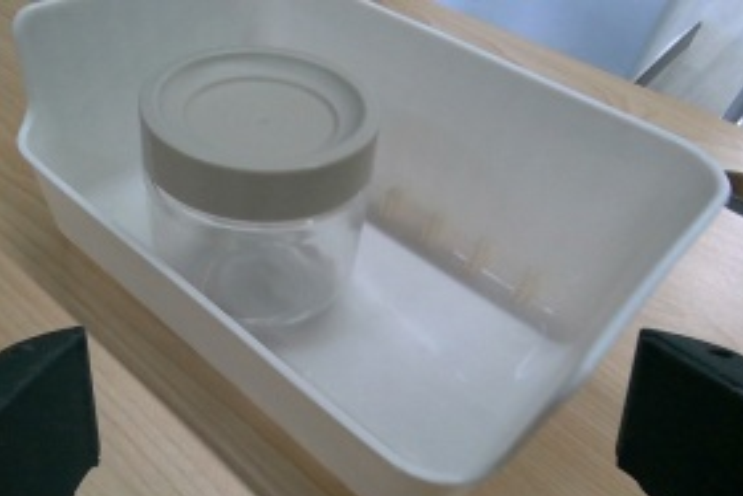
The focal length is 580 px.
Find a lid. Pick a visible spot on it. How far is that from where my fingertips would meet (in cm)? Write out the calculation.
Where the fingertips would meet: pixel (349, 351), depth ≈ 11.2 cm
Lid: pixel (261, 125), depth ≈ 19.1 cm
Ahead = object depth − fingertip depth = 19.1 − 11.2 = 7.9 cm
Right of the fingertips ≈ -2.3 cm
Down from the fingertips ≈ -7.0 cm
Distance = √(ahead² + right² + down²) = √(7.9² + (-2.3)² + (-7.0)²) = 10.8 cm
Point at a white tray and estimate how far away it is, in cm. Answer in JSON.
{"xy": [545, 202], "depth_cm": 23.0}
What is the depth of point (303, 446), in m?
0.208
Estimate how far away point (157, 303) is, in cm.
21.7
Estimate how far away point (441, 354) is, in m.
0.237
